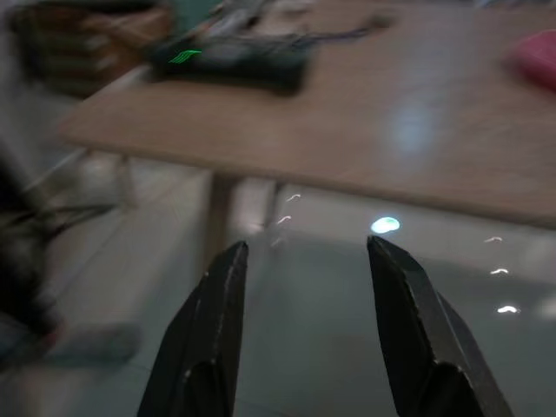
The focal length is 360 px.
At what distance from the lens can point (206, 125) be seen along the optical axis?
1.158 feet

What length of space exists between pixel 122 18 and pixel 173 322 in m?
0.986

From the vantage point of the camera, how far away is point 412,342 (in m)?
0.072

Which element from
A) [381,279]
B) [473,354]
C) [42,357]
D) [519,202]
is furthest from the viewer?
[42,357]

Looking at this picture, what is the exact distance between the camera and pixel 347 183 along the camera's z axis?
0.288m

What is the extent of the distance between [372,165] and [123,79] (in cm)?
31.8

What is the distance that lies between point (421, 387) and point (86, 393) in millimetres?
1007

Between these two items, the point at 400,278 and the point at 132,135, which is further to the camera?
the point at 132,135

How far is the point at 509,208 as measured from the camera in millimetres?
265

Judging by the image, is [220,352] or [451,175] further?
[451,175]

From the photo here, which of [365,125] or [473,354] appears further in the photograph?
[365,125]

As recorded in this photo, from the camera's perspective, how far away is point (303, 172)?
0.977ft

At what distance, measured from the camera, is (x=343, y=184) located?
0.945ft

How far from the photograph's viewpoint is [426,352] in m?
0.067

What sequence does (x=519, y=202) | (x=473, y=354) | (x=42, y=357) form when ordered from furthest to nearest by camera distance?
1. (x=42, y=357)
2. (x=519, y=202)
3. (x=473, y=354)

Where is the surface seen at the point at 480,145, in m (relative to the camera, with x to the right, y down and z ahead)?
(0.185, -0.058, 0.330)

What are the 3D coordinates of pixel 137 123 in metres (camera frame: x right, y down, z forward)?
(-0.143, -0.084, 0.353)

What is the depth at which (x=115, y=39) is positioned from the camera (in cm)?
89.6

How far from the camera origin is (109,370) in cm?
88.7

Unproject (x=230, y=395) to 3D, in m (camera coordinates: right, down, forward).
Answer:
(-0.010, 0.038, 0.072)

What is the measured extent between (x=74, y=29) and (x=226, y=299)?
1068 millimetres

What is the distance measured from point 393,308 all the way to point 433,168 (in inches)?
9.79

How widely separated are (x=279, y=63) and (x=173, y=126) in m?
0.138
